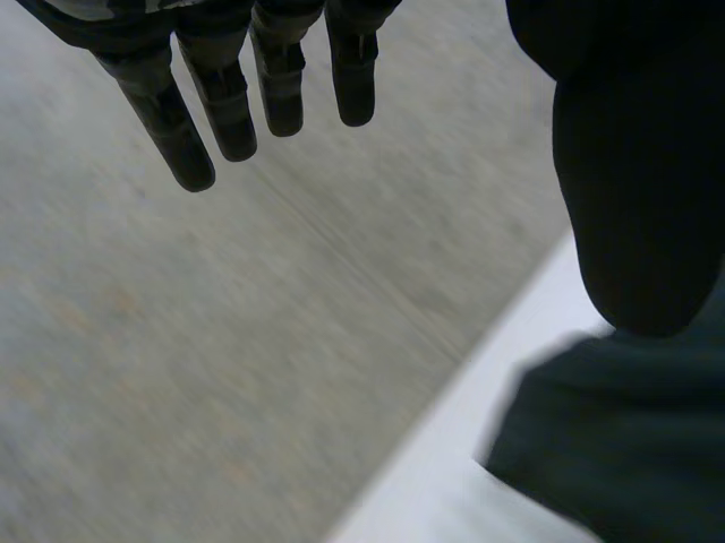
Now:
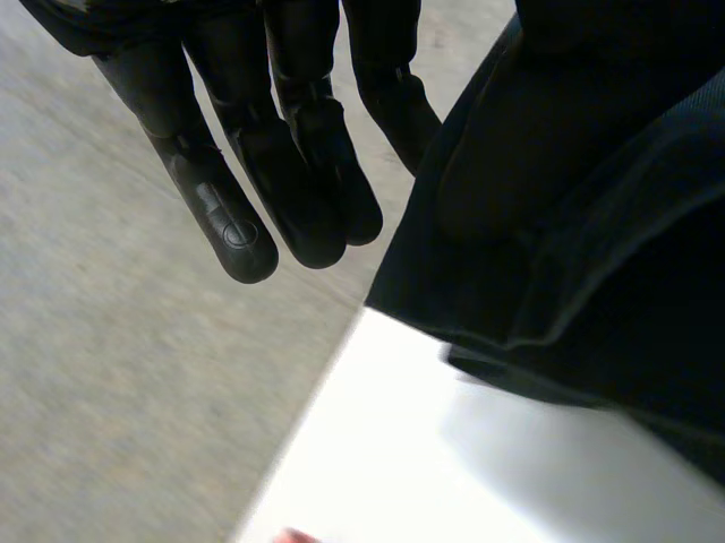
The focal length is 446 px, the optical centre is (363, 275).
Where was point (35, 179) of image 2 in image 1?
[218, 205]
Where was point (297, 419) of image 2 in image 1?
[389, 456]
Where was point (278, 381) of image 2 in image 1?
[378, 417]
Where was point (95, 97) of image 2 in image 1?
[276, 145]
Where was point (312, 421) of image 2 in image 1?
[407, 461]
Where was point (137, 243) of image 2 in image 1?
[285, 271]
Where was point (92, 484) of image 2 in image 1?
[208, 474]
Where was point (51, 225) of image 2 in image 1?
[222, 244]
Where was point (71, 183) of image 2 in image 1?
[244, 212]
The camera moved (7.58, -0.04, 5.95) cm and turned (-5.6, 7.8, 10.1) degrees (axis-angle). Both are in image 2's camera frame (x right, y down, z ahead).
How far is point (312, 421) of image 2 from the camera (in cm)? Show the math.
Same point in image 1: (407, 461)
Lens distortion: small
Without the rotation = (407, 461) rotated by (5.6, -7.8, -10.1) degrees = (373, 406)
Disparity in x = 373 - 312 = 61 px
Pixels from centre = 373 - 363 = 10 px
Depth = (focal length × move right - pixels from centre × move ahead) / disparity = (446 × 7.58 - 10 × 5.95) / 61 = (3380.68 - 59.5) / 61 = 3321.18 / 61 = 54.4 cm
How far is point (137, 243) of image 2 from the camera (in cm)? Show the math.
Same point in image 1: (285, 271)
Lens distortion: small
Without the rotation = (285, 271) rotated by (5.6, -7.8, -10.1) degrees = (217, 246)
Disparity in x = 217 - 137 = 80 px
Pixels from centre = 217 - 363 = -146 px
Depth = (focal length × move right - pixels from centre × move ahead) / disparity = (446 × 7.58 - (-146) × 5.95) / 80 = (3380.68 - (-868.7)) / 80 = 4249.38 / 80 = 53.1 cm
